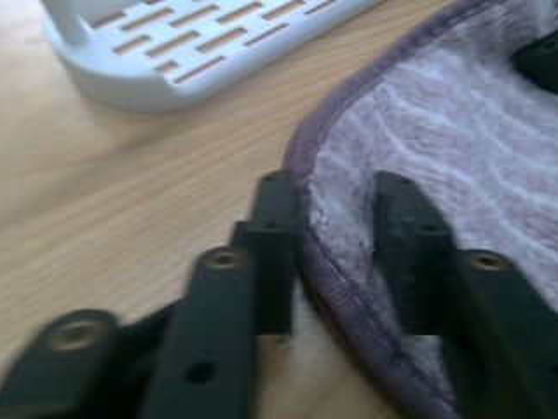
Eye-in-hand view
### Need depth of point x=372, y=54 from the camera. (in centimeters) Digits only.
15

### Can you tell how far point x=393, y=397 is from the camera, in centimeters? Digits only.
9

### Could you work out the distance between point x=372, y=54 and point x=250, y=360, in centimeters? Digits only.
13

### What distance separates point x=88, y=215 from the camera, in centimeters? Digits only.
12

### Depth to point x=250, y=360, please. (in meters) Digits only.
0.05

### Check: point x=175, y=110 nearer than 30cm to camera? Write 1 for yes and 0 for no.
1

